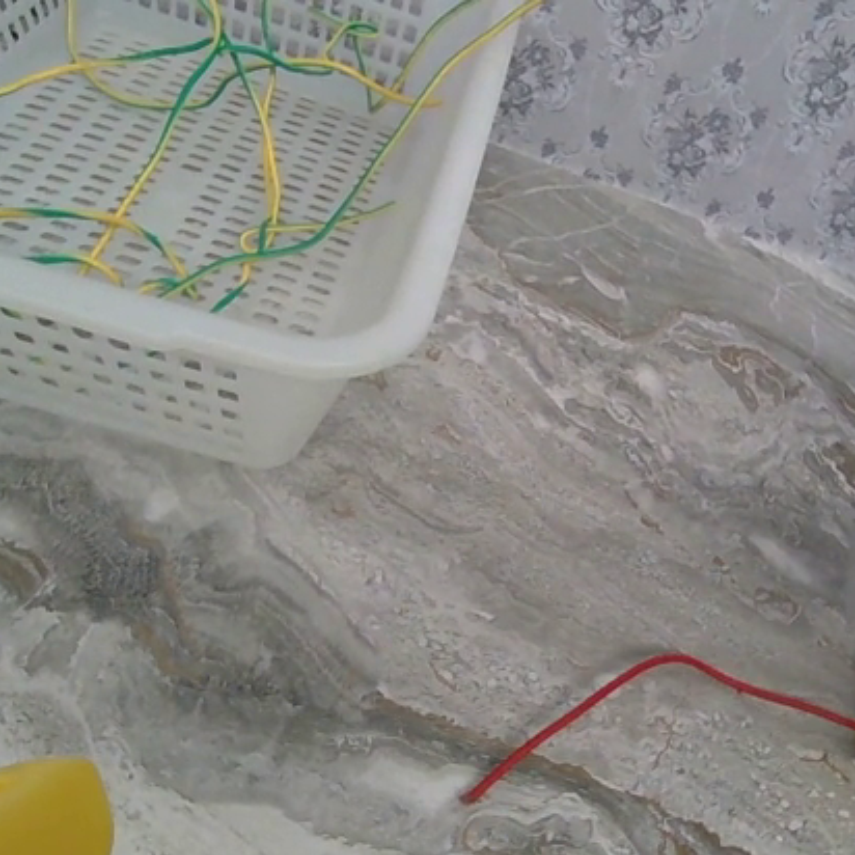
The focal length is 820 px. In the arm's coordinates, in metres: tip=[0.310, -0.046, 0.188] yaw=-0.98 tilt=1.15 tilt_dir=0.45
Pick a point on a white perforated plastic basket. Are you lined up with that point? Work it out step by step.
White perforated plastic basket: at (235, 384)
Where the gripper would land if lowered vertically: below the picture
Error right in the picture ≈ -0.057 m
Error up in the picture ≈ 0.147 m
Picture right, in the arm's axes = (cos(yaw), sin(yaw)) = (cos(-0.98), sin(-0.98)) = (0.557, -0.830)
Picture up, in the arm's axes = (-sin(yaw), cos(yaw)) = (0.830, 0.557)
Move = error right · picture right + error up · picture up = -0.057 · (0.557, -0.830) + 0.147 · (0.830, 0.557) = (0.090, 0.129) m
Goal = tip + move = (0.310, -0.046) + (0.090, 0.129) = (0.400, 0.083) m
Distance to move = √(0.090² + 0.129²) = 0.157 m
Lined up (within 0.02 m)? 0.157 ≥ 0.02, so no
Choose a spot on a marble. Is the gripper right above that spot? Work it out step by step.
Marble: at (623, 461)
Where the gripper would land if lowered vertically: below the picture
Error right in the picture ≈ 0.104 m
Error up in the picture ≈ 0.217 m
Picture right, in the arm's axes = (cos(yaw), sin(yaw)) = (cos(-0.98), sin(-0.98)) = (0.557, -0.830)
Picture up, in the arm's axes = (-sin(yaw), cos(yaw)) = (0.830, 0.557)
Move = error right · picture right + error up · picture up = 0.104 · (0.557, -0.830) + 0.217 · (0.830, 0.557) = (0.238, 0.035) m
Goal = tip + move = (0.310, -0.046) + (0.238, 0.035) = (0.548, -0.011) m
Distance to move = √(0.238² + 0.035²) = 0.241 m
Lined up (within 0.02 m)? 0.241 ≥ 0.02, so no
